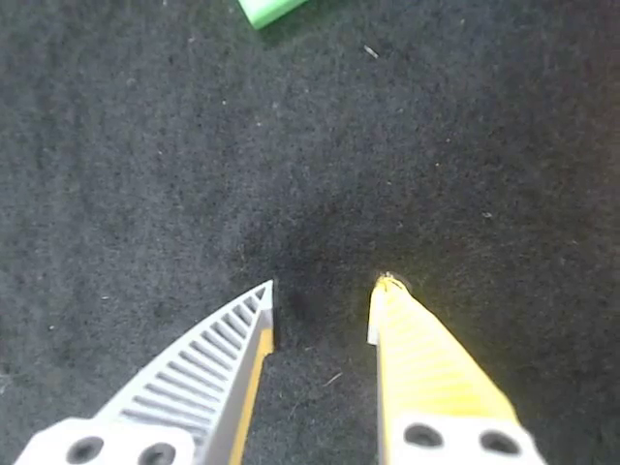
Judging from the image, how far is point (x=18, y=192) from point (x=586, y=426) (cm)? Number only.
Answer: 19.6
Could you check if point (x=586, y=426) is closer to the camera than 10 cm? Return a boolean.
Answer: false
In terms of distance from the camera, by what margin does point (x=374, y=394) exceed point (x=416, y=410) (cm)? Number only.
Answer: 5.8
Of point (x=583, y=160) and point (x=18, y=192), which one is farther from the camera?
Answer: point (x=18, y=192)
